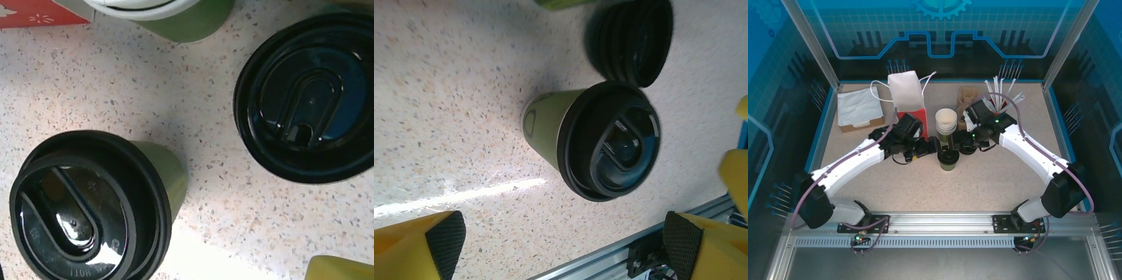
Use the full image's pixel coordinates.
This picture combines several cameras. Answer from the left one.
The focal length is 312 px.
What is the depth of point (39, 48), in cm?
28.4
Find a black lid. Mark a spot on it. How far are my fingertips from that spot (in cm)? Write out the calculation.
Where the fingertips would meet: at (152, 271), depth ≈ 9.3 cm
Black lid: at (89, 215), depth ≈ 14.2 cm
Ahead = object depth − fingertip depth = 14.2 − 9.3 = 4.9 cm
Right of the fingertips ≈ -2.8 cm
Down from the fingertips ≈ -0.8 cm
Straight-line distance = √(ahead² + right² + down²) = √(4.9² + (-2.8)² + (-0.8)²) = 5.7 cm
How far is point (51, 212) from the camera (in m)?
0.15
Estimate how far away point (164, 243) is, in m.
0.15
